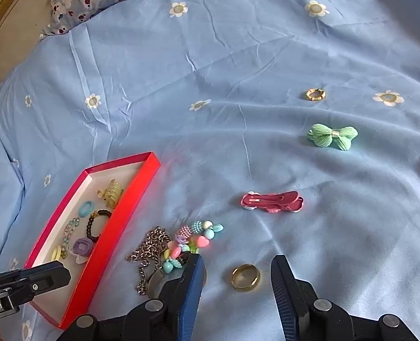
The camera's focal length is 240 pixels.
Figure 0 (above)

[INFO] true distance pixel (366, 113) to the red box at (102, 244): 35.9 centimetres
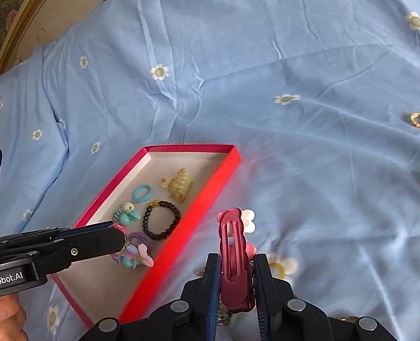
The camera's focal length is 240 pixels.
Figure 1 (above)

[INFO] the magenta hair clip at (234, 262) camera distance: 11.4 centimetres
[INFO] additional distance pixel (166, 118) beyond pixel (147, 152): 11.1 centimetres
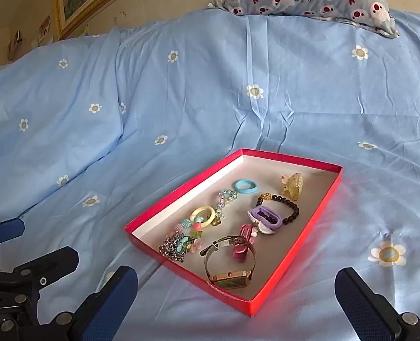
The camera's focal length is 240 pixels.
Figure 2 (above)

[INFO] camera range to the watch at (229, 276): 20.8 centimetres
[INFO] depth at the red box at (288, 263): 21.8 centimetres
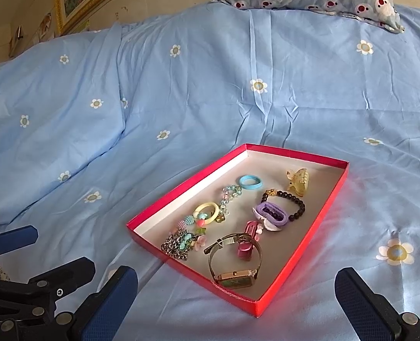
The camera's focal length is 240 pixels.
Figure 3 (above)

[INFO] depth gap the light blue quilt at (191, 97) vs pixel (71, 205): 21.0 centimetres
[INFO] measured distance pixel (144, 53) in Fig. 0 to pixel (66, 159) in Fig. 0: 38.8 centimetres
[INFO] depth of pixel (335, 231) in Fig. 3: 24.7 centimetres
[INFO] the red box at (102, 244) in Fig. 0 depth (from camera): 25.8 centimetres
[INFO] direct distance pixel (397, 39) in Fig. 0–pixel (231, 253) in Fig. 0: 50.1 centimetres
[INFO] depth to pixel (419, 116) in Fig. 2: 39.5 centimetres
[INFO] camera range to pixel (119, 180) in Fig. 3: 54.8 centimetres
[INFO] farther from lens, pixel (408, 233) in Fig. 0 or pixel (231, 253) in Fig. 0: pixel (231, 253) in Fig. 0
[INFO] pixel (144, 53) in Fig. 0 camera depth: 54.3 centimetres
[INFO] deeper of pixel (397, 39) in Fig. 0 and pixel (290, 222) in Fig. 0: pixel (397, 39) in Fig. 0
